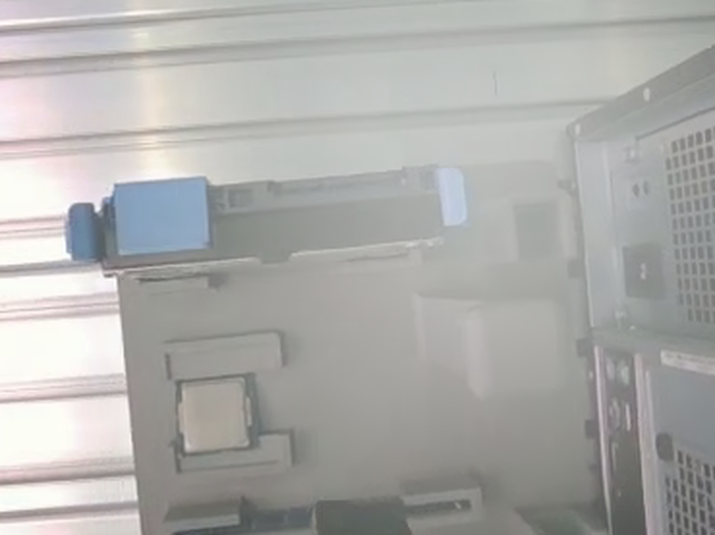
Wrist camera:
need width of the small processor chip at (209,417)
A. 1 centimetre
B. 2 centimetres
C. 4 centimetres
C

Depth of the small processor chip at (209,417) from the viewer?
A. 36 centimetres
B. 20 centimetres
A

